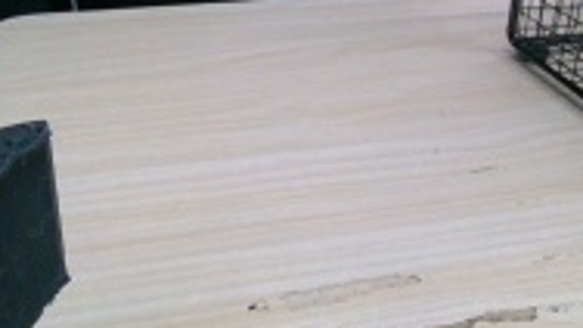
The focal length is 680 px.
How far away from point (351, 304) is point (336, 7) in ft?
1.019

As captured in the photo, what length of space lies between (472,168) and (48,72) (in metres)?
0.242

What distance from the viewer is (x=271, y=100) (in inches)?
13.81

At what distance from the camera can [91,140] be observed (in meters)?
0.316

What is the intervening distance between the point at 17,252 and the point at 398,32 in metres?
0.386

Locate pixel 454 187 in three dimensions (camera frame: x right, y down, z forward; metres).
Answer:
(0.068, 0.009, 0.277)

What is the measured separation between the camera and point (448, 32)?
1.440 ft

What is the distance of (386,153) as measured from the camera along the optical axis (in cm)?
30.3

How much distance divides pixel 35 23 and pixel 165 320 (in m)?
0.306

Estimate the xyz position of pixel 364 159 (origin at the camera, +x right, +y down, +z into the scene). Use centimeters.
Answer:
(3.3, -0.2, 29.8)

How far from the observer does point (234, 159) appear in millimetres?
300

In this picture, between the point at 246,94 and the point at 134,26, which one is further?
the point at 134,26

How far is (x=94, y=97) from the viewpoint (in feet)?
1.165

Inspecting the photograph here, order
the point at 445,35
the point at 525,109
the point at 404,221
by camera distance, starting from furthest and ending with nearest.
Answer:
the point at 445,35 → the point at 525,109 → the point at 404,221

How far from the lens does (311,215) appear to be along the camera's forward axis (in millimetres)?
263

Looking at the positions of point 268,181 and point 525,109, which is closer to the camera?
point 268,181

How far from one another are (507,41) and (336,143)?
0.586ft

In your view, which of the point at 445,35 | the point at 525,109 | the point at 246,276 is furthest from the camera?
the point at 445,35

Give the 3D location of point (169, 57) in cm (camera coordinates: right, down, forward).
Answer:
(-7.3, -6.5, 40.3)

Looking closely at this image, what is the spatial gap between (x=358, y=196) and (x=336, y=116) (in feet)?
0.238

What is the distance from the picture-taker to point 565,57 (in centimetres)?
39.9

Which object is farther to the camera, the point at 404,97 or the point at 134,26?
the point at 134,26

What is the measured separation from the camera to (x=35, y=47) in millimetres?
418
